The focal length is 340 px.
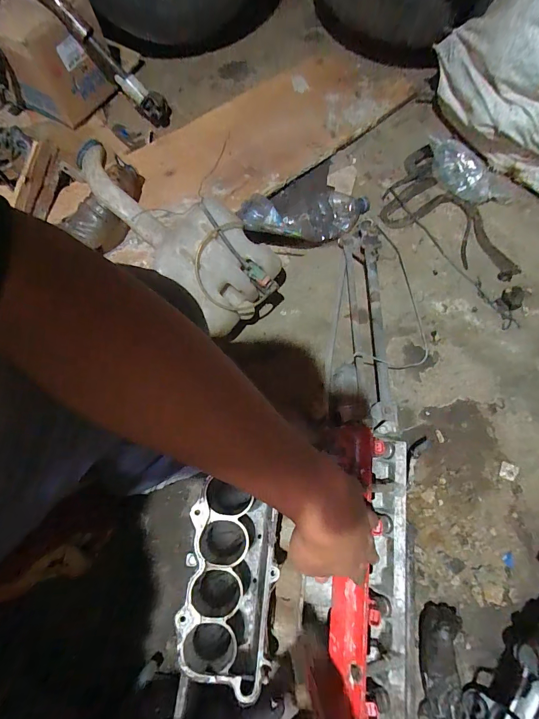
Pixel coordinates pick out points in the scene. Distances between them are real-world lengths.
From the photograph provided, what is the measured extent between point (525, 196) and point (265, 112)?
65.5cm

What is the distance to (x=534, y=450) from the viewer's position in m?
0.622

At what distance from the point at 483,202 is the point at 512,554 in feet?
2.308

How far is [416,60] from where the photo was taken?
2.775 ft

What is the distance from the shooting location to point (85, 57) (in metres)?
0.776

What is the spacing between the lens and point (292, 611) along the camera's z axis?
45.4cm

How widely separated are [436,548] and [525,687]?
184 mm

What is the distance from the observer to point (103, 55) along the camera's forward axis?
2.500 feet

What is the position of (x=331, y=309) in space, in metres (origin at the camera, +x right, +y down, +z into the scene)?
(0.132, -0.107, 0.718)

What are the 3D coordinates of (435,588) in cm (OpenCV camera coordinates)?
(28.0, 38.6, 57.0)

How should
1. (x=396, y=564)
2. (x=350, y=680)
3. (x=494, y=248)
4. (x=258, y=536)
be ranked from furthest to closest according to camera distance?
(x=494, y=248)
(x=258, y=536)
(x=396, y=564)
(x=350, y=680)

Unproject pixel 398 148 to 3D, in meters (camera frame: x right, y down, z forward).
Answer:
(0.309, -0.505, 0.808)

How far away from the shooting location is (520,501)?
23.56 inches

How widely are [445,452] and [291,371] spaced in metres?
0.323

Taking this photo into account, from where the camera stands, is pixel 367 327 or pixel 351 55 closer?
pixel 367 327

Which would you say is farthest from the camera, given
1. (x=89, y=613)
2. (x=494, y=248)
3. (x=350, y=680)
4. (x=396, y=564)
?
(x=494, y=248)

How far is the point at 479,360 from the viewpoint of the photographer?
670 millimetres

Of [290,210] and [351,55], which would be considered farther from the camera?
[351,55]

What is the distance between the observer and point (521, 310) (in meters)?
0.685

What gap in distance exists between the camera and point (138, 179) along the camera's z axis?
69.0cm

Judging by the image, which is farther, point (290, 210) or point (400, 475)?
point (290, 210)

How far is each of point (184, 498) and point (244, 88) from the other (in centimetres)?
102.1

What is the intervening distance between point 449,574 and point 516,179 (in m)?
0.832
